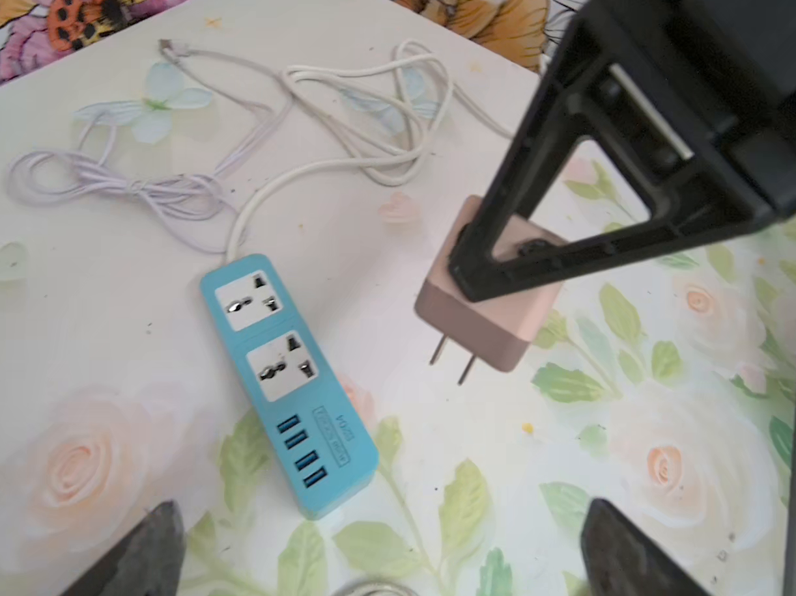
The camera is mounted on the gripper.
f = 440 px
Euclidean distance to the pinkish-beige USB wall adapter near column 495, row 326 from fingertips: 0.071 meters
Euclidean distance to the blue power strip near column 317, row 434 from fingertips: 0.163 meters
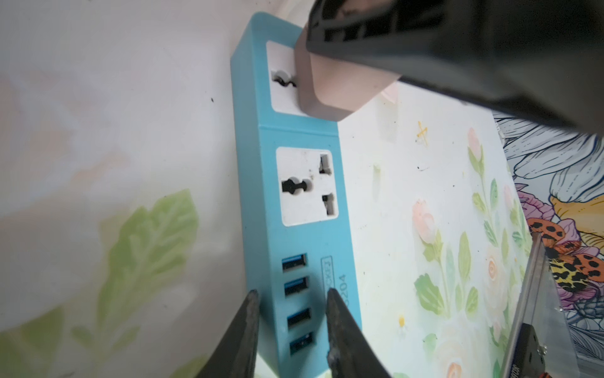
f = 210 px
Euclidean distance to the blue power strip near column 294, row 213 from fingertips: 0.038 meters
